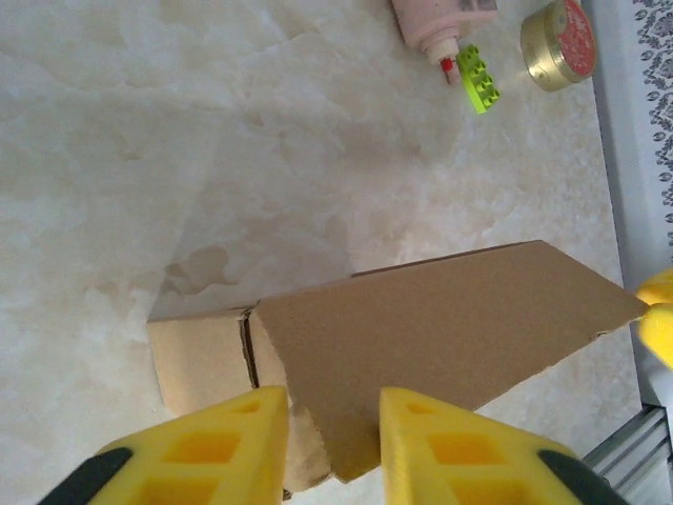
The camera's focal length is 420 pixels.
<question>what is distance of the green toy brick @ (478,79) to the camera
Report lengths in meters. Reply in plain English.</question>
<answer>The camera sees the green toy brick @ (478,79) at a depth of 0.417 meters.</answer>
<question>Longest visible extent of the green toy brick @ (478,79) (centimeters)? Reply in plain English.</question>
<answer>In the real world, the longest dimension of the green toy brick @ (478,79) is about 6.3 centimeters.</answer>
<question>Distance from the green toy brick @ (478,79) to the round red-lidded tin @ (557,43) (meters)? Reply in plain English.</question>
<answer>Going straight from the round red-lidded tin @ (557,43) to the green toy brick @ (478,79) covers 0.126 meters.</answer>
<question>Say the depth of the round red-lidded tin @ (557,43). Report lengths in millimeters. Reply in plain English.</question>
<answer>From where the picture was taken, the round red-lidded tin @ (557,43) is about 457 millimeters away.</answer>
